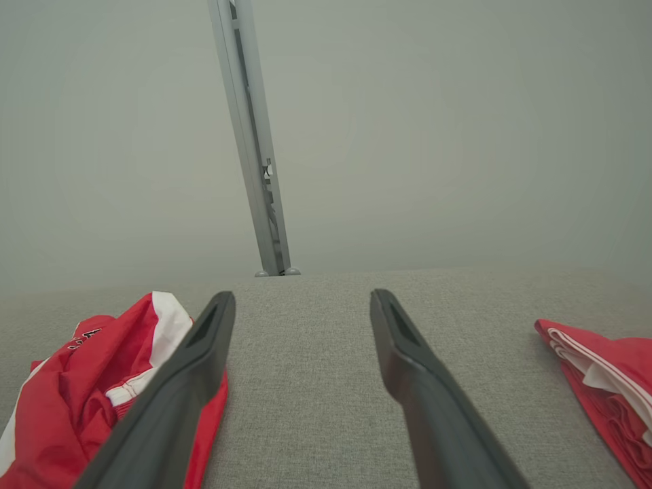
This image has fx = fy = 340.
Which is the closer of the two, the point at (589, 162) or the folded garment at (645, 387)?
folded garment at (645, 387)

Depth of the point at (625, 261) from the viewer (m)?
0.718

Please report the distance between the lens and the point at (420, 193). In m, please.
0.717

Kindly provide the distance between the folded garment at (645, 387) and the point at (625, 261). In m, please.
0.647

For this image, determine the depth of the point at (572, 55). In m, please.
0.599

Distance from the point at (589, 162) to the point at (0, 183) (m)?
1.338

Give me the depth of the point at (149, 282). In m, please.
0.866

